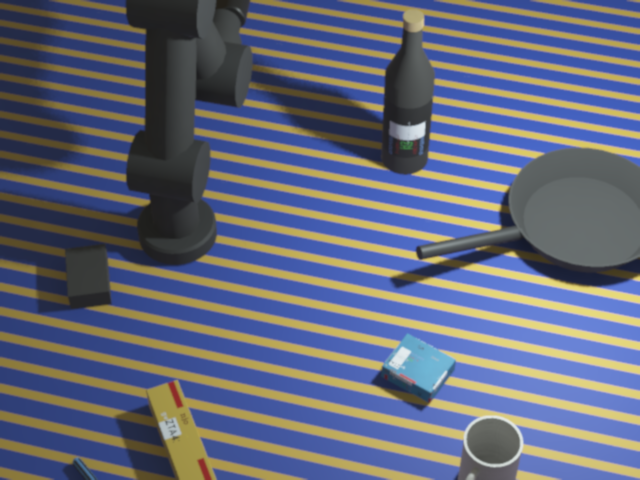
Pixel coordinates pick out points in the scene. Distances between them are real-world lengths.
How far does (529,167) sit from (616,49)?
365 millimetres

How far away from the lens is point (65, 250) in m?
2.071

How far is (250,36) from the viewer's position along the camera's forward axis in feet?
7.928

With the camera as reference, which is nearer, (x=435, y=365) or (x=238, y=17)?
(x=435, y=365)

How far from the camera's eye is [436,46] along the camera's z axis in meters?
2.398

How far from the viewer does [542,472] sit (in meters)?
1.867

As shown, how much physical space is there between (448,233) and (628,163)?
12.10 inches

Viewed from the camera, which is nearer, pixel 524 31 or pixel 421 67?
pixel 421 67

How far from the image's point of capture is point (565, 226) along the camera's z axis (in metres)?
2.135

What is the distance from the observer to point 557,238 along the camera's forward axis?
2120mm

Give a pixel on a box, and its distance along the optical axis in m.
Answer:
[88, 276], 2.040 m

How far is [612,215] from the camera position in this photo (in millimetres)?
2149

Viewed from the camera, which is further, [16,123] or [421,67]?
[16,123]

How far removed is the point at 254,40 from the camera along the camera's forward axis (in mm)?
2410

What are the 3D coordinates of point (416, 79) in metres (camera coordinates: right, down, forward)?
(0.144, -0.239, 2.058)

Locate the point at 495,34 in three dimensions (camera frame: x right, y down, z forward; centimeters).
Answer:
(30.7, -35.9, 241.7)

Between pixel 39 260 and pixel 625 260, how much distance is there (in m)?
0.888

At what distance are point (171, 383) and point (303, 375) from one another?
7.47 inches
